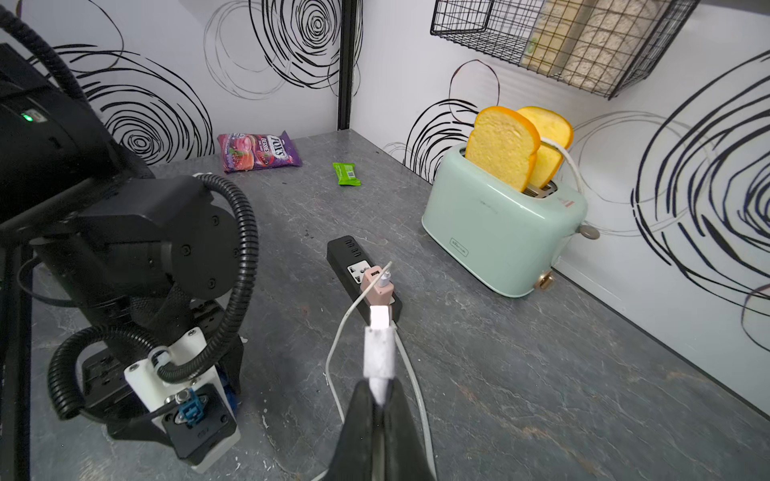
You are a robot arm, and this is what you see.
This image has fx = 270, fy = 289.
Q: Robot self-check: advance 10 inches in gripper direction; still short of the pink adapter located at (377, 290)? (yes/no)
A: no
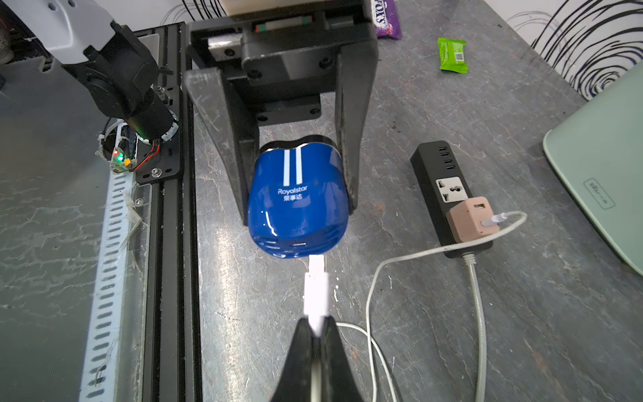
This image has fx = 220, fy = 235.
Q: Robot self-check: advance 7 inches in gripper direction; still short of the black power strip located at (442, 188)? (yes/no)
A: yes
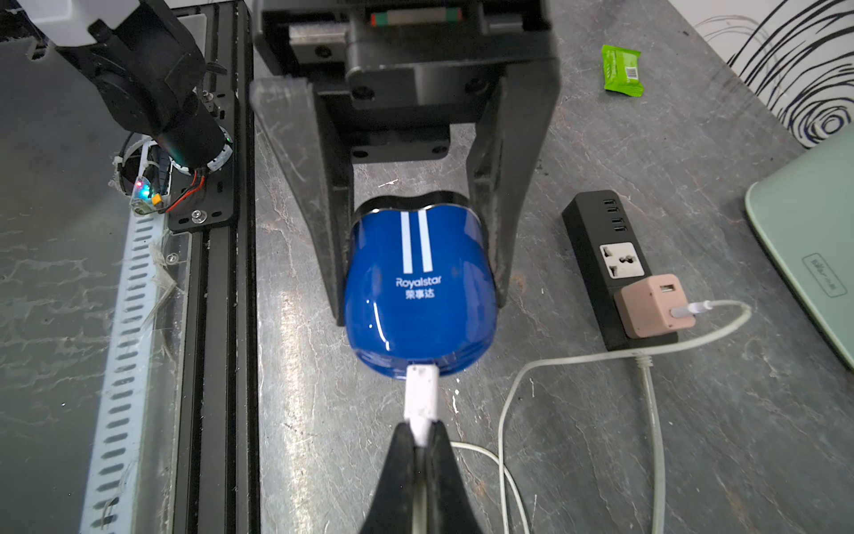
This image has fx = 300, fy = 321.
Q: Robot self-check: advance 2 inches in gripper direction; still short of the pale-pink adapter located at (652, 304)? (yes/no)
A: yes
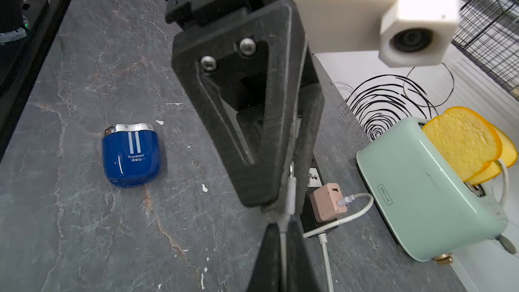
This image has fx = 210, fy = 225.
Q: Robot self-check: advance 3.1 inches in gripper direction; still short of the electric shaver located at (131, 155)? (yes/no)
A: yes
